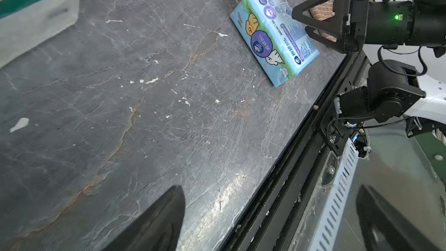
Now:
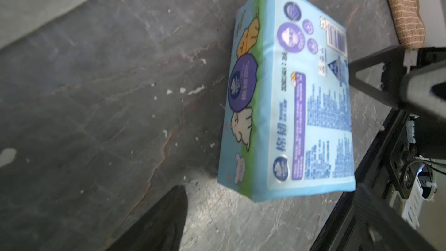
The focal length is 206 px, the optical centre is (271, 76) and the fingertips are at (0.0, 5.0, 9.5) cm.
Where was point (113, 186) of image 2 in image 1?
[95, 142]
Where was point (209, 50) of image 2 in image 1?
[160, 54]
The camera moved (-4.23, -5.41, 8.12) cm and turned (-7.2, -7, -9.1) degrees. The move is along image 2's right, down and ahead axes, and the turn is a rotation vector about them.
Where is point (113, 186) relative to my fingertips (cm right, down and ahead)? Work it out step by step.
Same point in image 1: (95, 142)
Lens distortion: small
Without the rotation = (95, 142) rotated by (7.2, 7, 9.1) degrees = (133, 87)
Shift in y = 87 - 186 = -99 px
Pixels from centre = 87 - 76 = 11 px
Depth = (focal length * move down - pixels from centre * move ahead) / shift = (206 * (-5.41) - 11 * 8.12) / (-99) = (-1114.46 - 89.32) / (-99) = -1203.78 / (-99) = 12.2 cm
Right of the camera ~ -9.4 cm
Down from the camera ~ 6.0 cm
Offset = (right, down, depth) - fingertips = (-9.4, 6.0, 12.2) - (0.0, 5.0, 9.5) = (-9.4, 1.0, 2.7) cm
Is that point where the fingertips would close? no
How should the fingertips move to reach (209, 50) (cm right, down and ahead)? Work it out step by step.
Same point in image 1: (160, 54)
Lens distortion: small
Without the rotation = (160, 54) rotated by (7.2, 7, 9.1) degrees = (195, 14)
Shift in y = 14 - 50 = -36 px
Pixels from centre = 14 - 76 = -62 px
Depth = (focal length * move down - pixels from centre * move ahead) / shift = (206 * (-5.41) - (-62) * 8.12) / (-36) = (-1114.46 - (-503.44)) / (-36) = -611.02 / (-36) = 17.0 cm
Right of the camera = (x - centre x) * depth / focal length = (209 - 271) * 17.0 / 206 = -5.1 cm
Down from the camera = (y - centre y) * depth / focal length = (50 - 76) * 17.0 / 206 = -2.1 cm
Offset = (right, down, depth) - fingertips = (-5.1, -2.1, 17.0) - (0.0, 5.0, 9.5) = (-5.1, -7.1, 7.5) cm
Is that point where the fingertips would close? no
